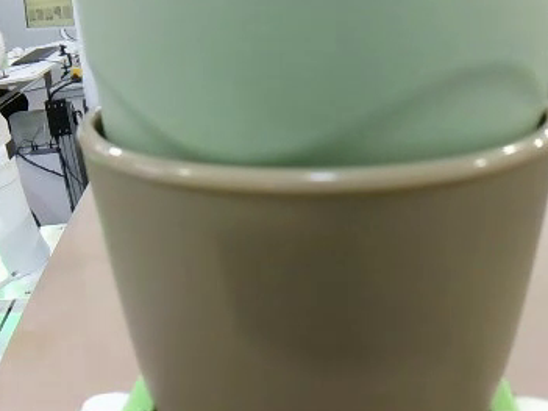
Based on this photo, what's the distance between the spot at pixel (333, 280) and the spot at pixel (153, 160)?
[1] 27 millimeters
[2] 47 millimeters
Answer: 1
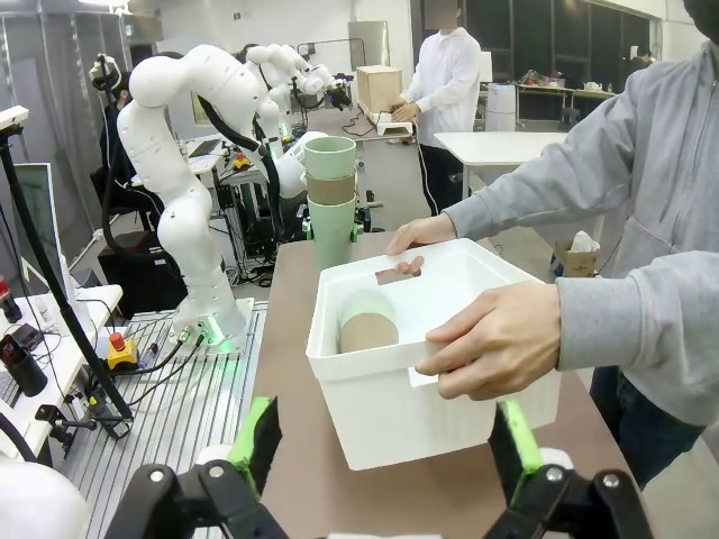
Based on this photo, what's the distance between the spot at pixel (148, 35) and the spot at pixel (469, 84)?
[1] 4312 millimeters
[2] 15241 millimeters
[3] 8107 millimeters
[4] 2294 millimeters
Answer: 1
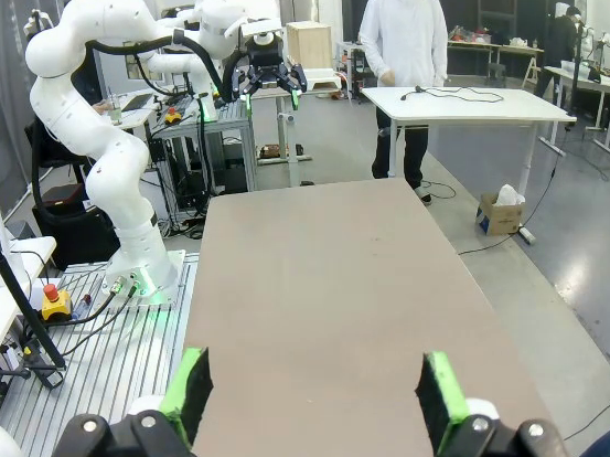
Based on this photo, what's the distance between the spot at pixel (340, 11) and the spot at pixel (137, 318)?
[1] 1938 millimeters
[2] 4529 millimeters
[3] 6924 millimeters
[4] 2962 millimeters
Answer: 2
